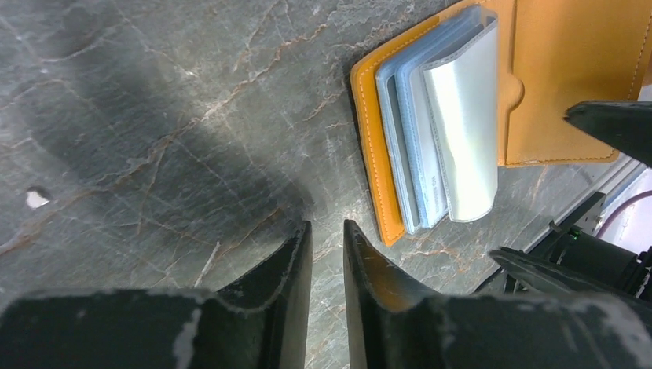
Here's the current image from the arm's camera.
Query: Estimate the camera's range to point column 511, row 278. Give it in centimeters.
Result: around 32.4 centimeters
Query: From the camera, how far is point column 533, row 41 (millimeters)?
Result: around 171 millimeters
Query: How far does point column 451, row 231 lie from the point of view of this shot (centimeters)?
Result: around 23.1 centimeters
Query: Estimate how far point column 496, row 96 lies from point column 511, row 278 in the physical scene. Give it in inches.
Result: around 9.1 inches
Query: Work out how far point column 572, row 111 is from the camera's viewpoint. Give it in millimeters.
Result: around 165 millimeters
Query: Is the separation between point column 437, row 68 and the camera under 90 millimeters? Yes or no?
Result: no
